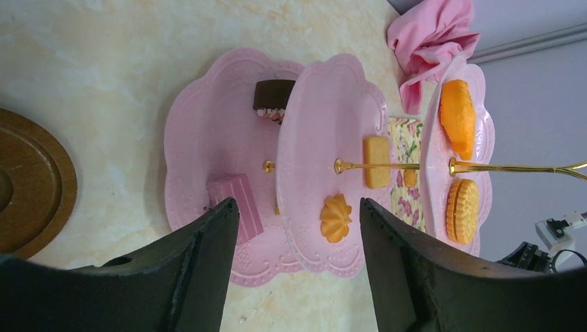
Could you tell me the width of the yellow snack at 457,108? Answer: 0.8 inches
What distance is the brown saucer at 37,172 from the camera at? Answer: 8.0 inches
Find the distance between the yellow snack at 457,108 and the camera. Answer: 7.4 inches
